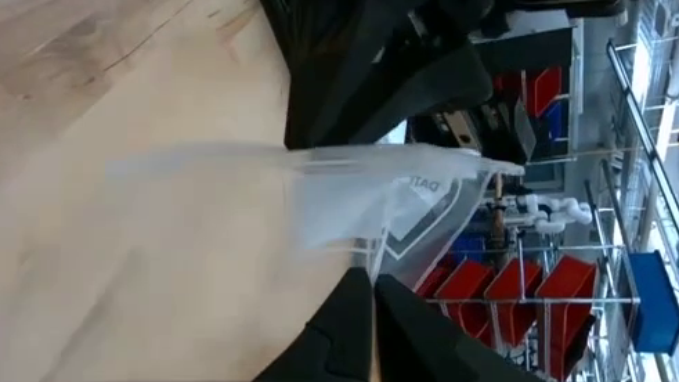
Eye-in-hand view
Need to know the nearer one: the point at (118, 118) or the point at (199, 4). That would be the point at (118, 118).
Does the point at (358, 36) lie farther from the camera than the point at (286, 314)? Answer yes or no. no
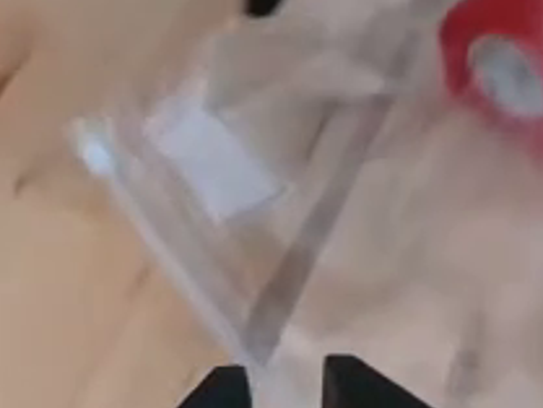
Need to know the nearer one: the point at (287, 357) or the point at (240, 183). That would be the point at (287, 357).
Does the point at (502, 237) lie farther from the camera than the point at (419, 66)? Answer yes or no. no
